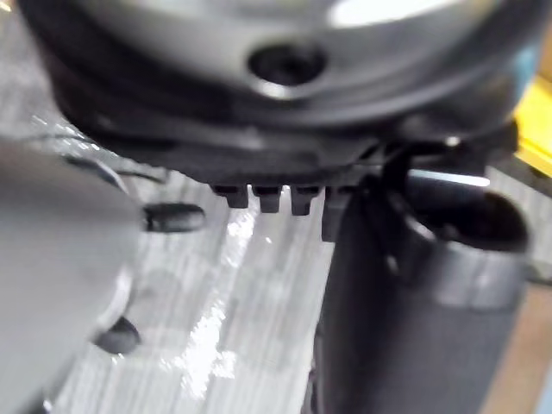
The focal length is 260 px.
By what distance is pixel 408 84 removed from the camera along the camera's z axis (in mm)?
49

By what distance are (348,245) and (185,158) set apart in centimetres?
4.7

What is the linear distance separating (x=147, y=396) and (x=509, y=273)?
81.0 centimetres

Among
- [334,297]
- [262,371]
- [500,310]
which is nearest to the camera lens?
[500,310]

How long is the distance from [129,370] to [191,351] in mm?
140

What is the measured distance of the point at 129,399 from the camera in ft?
2.027

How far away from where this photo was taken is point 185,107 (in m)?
0.055

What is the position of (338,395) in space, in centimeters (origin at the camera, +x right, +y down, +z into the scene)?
(1.3, 4.6, 6.9)

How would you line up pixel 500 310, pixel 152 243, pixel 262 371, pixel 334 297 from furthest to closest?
pixel 262 371 > pixel 152 243 > pixel 334 297 > pixel 500 310

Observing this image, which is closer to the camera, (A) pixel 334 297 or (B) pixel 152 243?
(A) pixel 334 297

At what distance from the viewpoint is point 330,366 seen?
0.072 m

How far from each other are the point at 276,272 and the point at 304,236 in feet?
0.403

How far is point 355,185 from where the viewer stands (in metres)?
0.087

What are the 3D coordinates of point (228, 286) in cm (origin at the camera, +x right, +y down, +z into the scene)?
(-15.7, 16.8, 66.7)

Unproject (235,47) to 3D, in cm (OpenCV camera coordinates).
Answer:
(-1.0, -3.3, 4.9)

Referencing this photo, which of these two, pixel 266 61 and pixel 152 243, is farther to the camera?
pixel 152 243

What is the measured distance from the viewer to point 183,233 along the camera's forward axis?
24.05 inches

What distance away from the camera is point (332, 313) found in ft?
0.235

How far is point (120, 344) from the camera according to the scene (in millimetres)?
555

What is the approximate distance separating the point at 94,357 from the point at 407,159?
0.778 metres

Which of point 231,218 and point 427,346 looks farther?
point 231,218

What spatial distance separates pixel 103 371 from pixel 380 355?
0.770 metres

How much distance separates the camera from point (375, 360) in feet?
0.189
